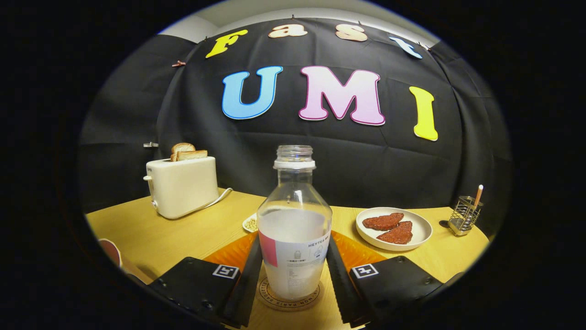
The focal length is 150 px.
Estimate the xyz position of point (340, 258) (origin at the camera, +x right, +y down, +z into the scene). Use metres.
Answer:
(0.032, 0.074, 0.089)

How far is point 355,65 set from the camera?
458 mm

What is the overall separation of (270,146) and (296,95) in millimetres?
265

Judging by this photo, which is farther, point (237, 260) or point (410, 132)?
point (410, 132)

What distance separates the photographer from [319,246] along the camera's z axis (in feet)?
0.32

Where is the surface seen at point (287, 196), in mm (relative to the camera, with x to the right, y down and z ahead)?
(-7, 20, 104)

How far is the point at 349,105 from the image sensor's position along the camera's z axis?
499 millimetres

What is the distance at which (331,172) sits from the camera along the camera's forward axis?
1.824ft

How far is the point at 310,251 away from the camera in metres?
0.10

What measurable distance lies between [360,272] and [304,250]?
1.74 inches

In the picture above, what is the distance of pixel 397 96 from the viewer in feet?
1.45

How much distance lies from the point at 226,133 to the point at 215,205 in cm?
40.7

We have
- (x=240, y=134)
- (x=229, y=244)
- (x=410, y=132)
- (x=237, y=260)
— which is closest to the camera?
(x=237, y=260)

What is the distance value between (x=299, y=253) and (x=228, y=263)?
5.2 centimetres

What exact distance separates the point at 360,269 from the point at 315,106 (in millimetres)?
584

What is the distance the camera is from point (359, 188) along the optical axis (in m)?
0.54

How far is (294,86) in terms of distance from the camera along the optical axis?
0.53m

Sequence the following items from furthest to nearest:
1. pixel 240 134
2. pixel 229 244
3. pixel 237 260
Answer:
pixel 240 134
pixel 229 244
pixel 237 260

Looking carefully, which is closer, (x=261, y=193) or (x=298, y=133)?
(x=298, y=133)

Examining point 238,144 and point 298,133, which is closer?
point 298,133

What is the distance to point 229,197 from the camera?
1.578ft

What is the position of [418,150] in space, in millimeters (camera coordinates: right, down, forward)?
(498, -98, 459)

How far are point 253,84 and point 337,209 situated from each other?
67.7 centimetres
